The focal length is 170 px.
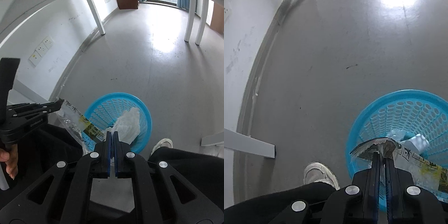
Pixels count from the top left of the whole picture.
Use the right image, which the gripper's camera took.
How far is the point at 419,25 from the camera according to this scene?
0.73 m

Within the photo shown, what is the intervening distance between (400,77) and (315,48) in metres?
0.42

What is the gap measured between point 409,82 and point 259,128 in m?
0.66

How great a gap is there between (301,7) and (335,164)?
3.128 feet

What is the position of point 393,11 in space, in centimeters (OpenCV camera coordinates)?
(28.2, -56.4, 79.7)

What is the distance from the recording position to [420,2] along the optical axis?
80.0 centimetres

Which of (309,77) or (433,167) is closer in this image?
(433,167)

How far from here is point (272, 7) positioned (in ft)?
2.69

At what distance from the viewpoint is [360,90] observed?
2.170 ft

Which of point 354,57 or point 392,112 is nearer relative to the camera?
point 392,112

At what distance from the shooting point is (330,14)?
2.842 feet

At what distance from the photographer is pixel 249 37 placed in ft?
2.25

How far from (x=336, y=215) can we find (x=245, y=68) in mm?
796

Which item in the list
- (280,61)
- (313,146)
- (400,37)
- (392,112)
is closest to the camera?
(392,112)

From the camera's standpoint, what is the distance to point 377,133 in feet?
1.66

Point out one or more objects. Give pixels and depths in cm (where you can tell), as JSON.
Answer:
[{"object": "low table rail", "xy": [226, 138]}, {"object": "round blue trash basket", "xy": [446, 110], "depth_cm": 32.9}]

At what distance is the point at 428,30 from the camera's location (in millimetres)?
712

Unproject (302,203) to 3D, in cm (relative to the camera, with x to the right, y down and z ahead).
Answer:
(-1.9, 4.4, 7.5)
